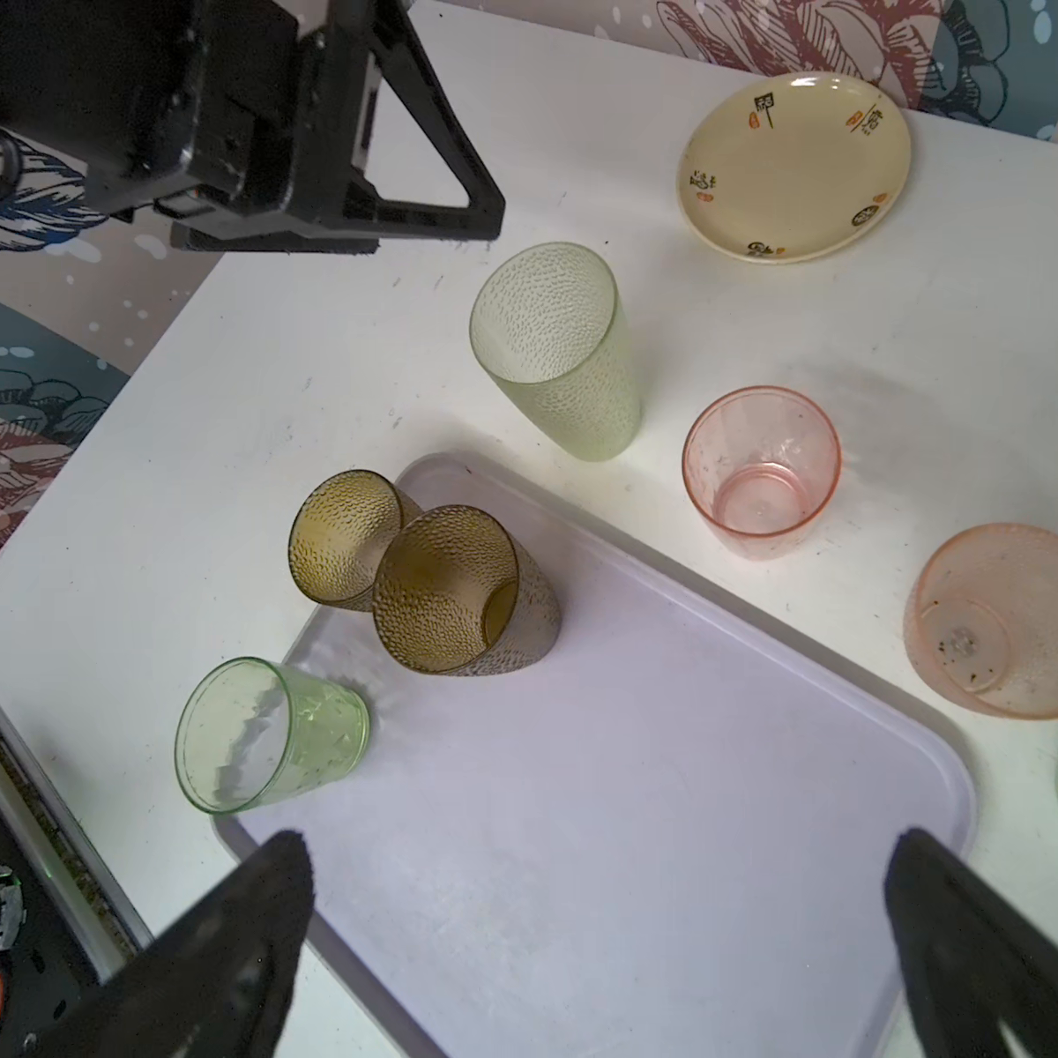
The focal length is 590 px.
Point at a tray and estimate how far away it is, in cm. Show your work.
Position in the image: (607, 831)
Edge pixels: (374, 716), (893, 1007)
Size in pixels = sqrt((893 - 374)^2 + (1007 - 716)^2) = 595 px
Actual size ≈ 31.0 cm
Depth = focal length * actual size / size in pixels = 590 * 31.0 / 595 = 30.7 cm
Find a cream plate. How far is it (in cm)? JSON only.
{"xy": [794, 163], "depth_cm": 42.0}
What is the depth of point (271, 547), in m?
0.443
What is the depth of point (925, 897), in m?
0.085
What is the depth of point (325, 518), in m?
0.356
